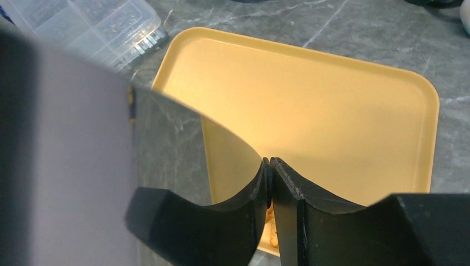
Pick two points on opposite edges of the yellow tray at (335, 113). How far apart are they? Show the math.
Physical size ≈ 31.4 cm
Edges: (153, 87), (433, 148)
Size in the image = √((433 - 153)² + (148 - 87)²) = 287 px
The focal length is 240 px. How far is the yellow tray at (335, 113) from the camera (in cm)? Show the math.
Distance from the camera = focal length × physical size / size in the image = 240 × 31.4 / 287 = 26.3 cm
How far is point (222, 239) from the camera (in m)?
0.063
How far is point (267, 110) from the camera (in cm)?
27.4
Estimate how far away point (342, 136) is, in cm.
25.8
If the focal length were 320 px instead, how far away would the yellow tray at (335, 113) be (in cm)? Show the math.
Distance from the camera = focal length × physical size / size in the image = 320 × 31.4 / 287 = 35.0 cm
